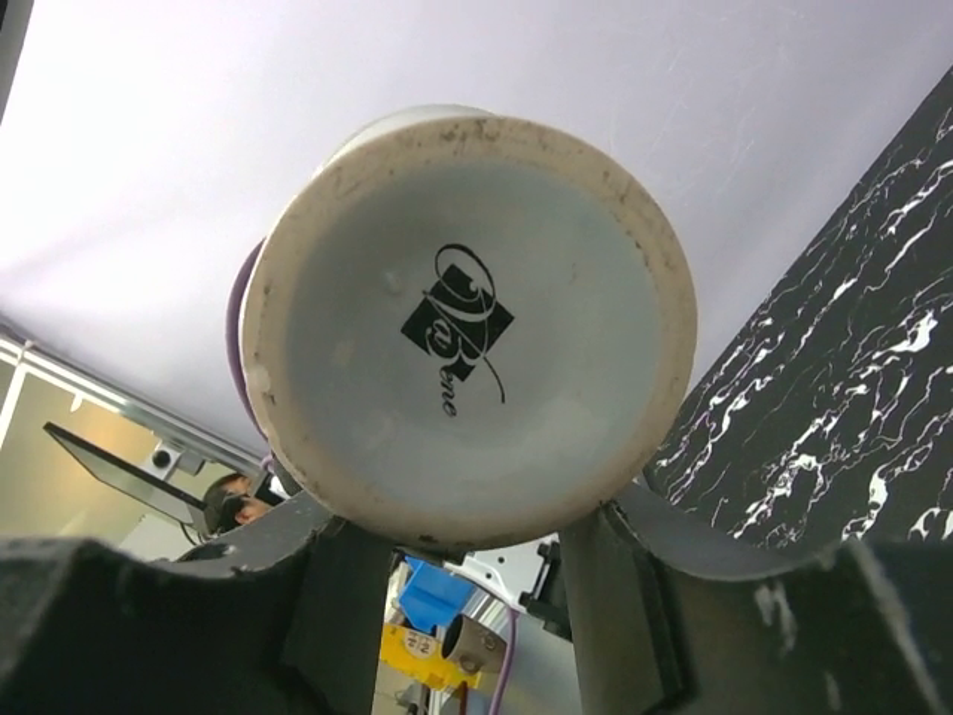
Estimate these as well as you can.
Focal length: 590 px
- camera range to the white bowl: 4 inches
